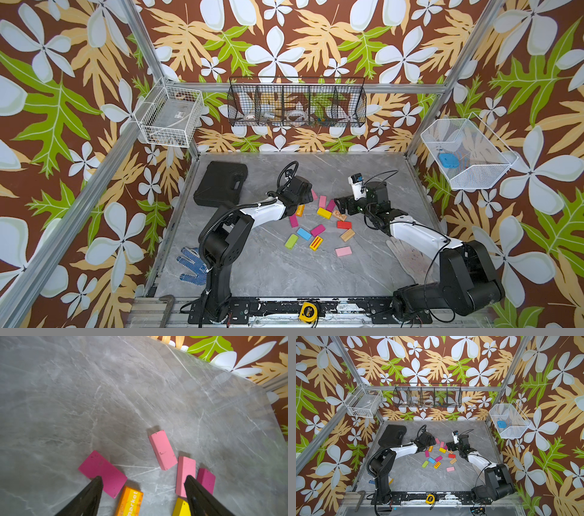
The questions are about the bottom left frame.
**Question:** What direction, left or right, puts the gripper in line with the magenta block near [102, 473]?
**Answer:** left

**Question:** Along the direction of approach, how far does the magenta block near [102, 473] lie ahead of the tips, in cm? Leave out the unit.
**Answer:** 3.2

